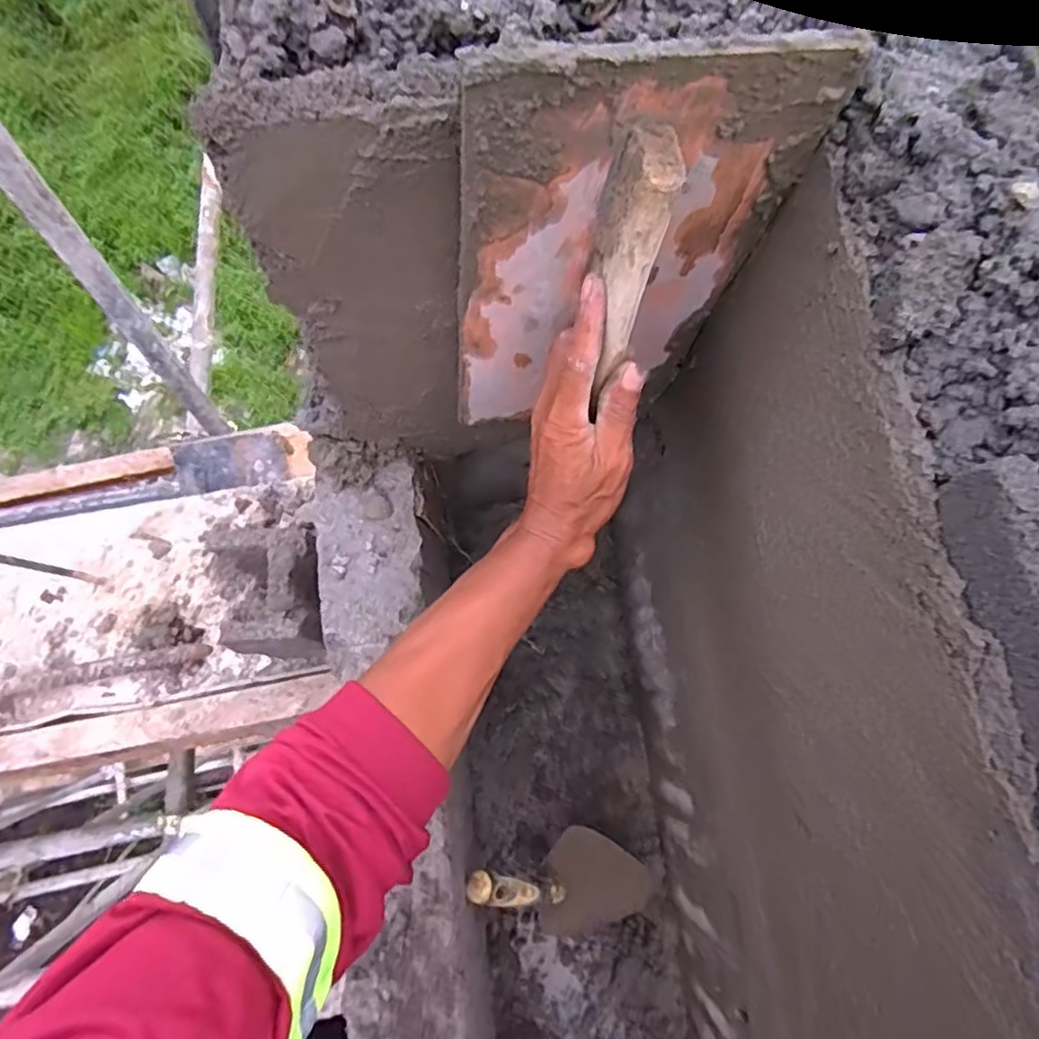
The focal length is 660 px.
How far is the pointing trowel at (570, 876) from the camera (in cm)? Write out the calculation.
Endpoints: (466, 891), (656, 880)
True size ≈ 19.8 cm
Apparent size = √((656 - 466)² + (891 - 880)²) = 190 px
Distance from the camera = focal length · true size / apparent size = 660 · 19.8 / 190 = 68.8 cm
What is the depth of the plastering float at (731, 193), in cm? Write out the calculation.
Endpoints: (460, 62), (866, 62)
True size ≈ 23.8 cm
Apparent size = 866 - 460 = 406 px
Distance from the camera = focal length · true size / apparent size = 660 · 23.8 / 406 = 38.7 cm
